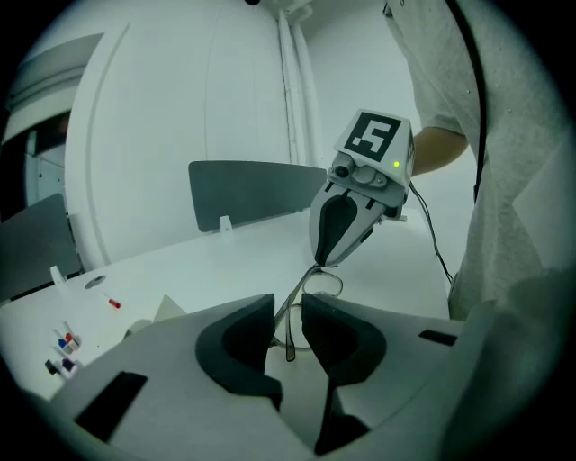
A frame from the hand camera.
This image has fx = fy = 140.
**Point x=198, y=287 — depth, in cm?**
Somewhere near 19 centimetres.

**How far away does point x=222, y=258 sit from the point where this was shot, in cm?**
Depth: 28 centimetres.

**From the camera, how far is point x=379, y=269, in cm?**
Looks like 20 centimetres.

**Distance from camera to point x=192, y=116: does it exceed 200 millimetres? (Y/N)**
Y

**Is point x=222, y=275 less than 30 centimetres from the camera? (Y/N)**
Y

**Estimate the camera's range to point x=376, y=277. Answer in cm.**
18 centimetres, roughly.

